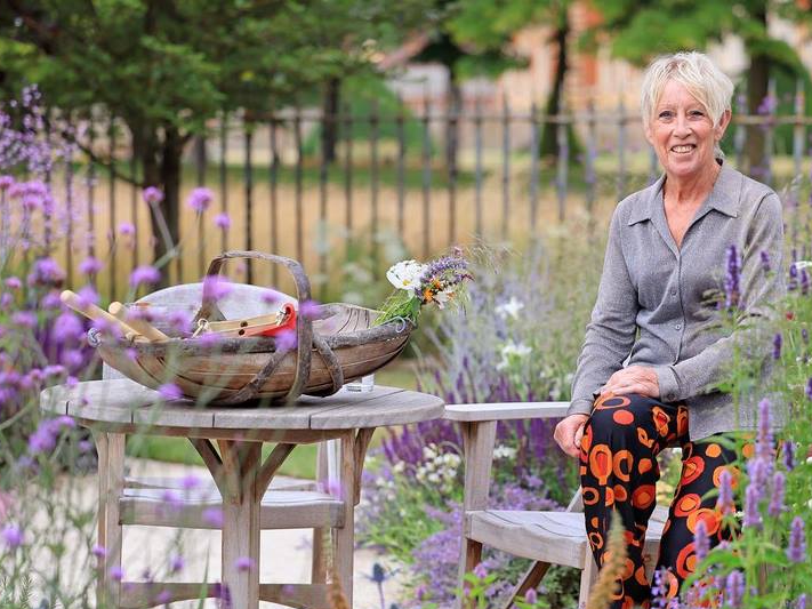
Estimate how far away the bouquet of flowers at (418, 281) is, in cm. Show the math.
Endpoints: (375, 322), (462, 249)
Real size ~ 24.7 cm
Size in pixels = sqrt((462 - 375)**2 + (322 - 249)**2) = 114 px
Focal length ~ 3150 px
Distance = focal length * real size / size in pixels = 3150 * 24.7 / 114 = 682.5 cm
